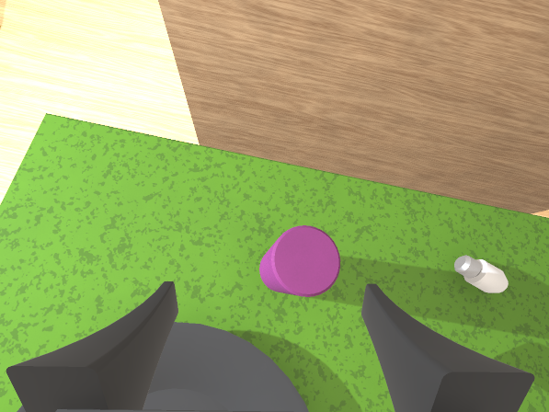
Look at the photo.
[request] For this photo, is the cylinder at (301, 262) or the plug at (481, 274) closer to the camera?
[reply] The cylinder is nearer the lens.
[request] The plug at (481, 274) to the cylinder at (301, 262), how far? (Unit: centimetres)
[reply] Around 17.4 cm.
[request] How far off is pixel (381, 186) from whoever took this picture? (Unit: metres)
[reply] I'd estimate 0.244 m.
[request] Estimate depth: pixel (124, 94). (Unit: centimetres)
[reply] Maybe 99.7 cm.
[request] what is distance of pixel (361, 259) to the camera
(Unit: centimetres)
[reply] Pixel (361, 259) sits about 22.1 cm away.
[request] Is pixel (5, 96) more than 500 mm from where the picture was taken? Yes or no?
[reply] Yes.
